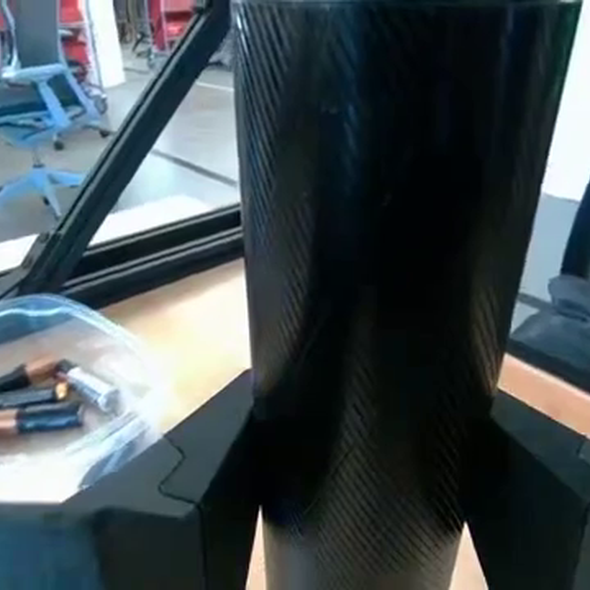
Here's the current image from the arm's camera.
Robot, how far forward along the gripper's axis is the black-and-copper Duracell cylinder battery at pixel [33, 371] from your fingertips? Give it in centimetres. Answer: 18
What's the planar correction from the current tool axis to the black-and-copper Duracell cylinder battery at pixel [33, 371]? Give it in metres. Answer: left 0.17, down 0.09
